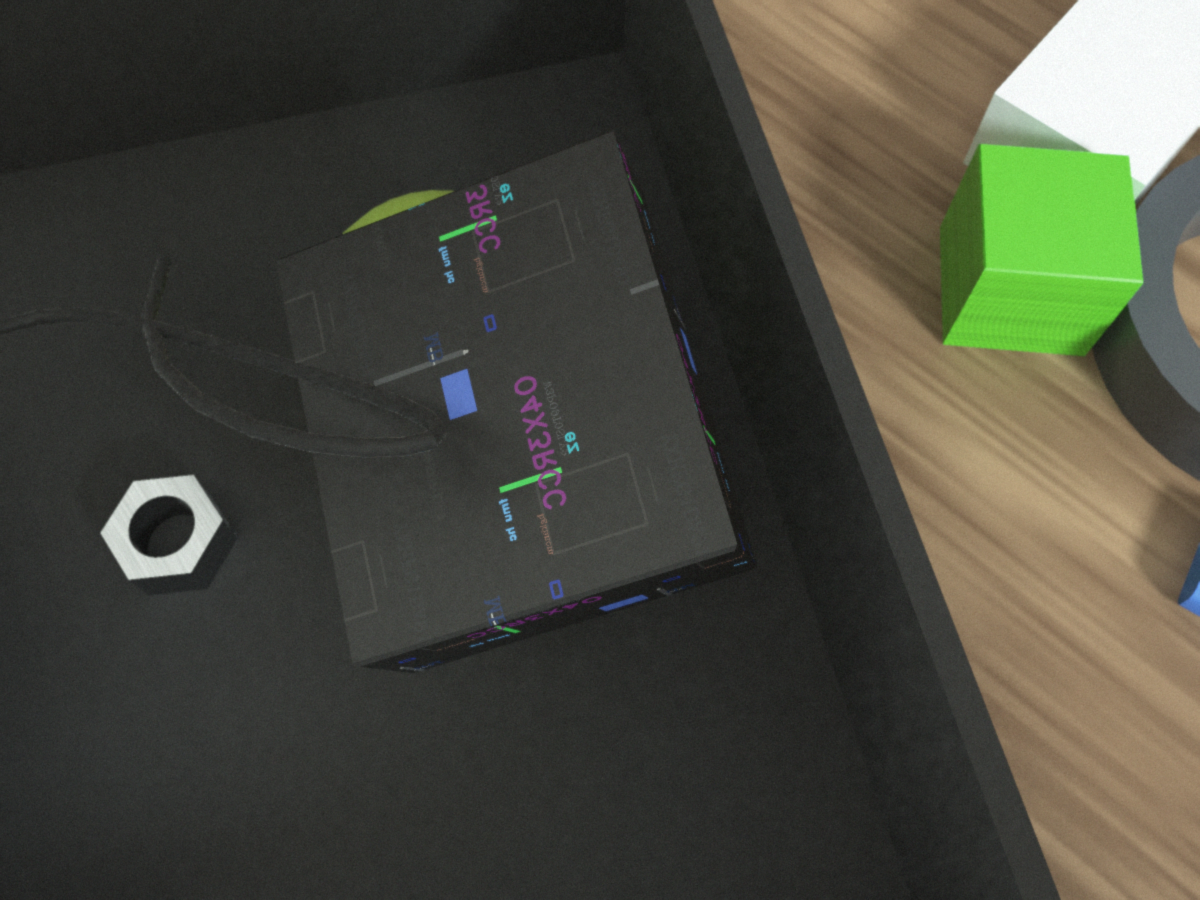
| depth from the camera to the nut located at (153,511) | 29.3 cm |
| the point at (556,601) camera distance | 20.6 cm |
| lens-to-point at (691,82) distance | 28.8 cm |
